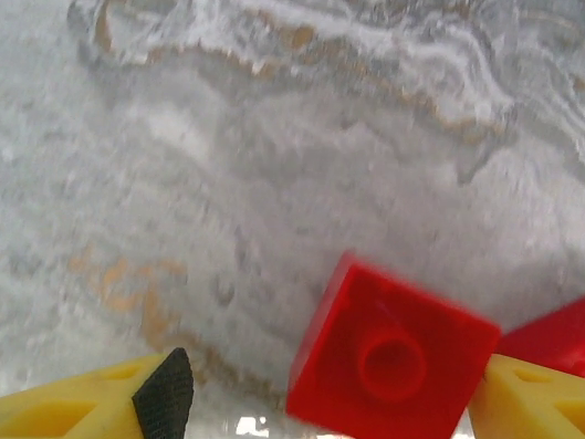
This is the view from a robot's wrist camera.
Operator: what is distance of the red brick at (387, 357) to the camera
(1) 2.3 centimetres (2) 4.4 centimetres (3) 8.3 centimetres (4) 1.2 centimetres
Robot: (3)
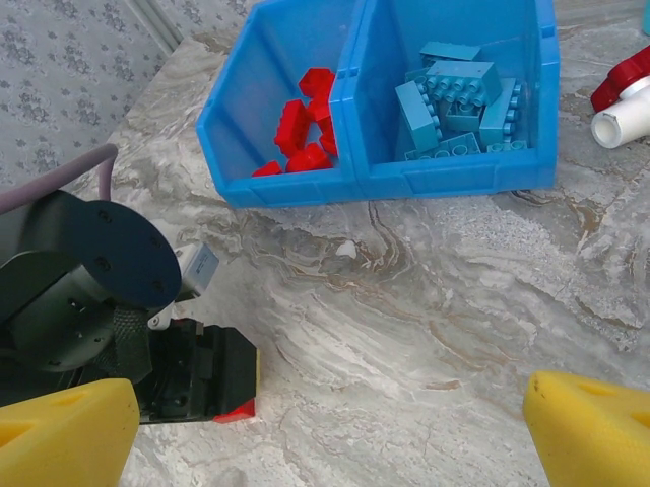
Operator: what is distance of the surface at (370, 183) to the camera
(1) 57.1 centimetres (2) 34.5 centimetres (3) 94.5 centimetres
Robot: (2)
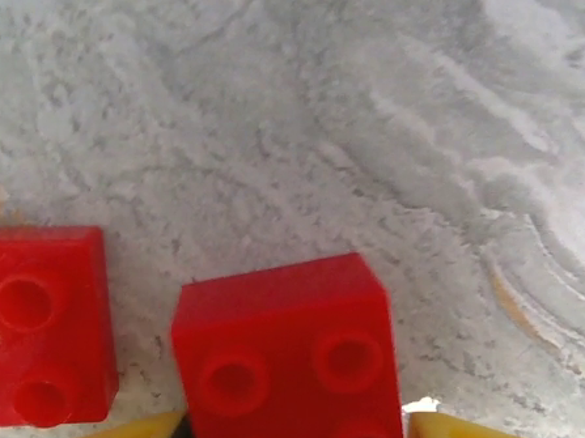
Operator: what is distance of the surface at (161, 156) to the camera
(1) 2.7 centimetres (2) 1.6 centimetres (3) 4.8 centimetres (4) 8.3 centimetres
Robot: (4)
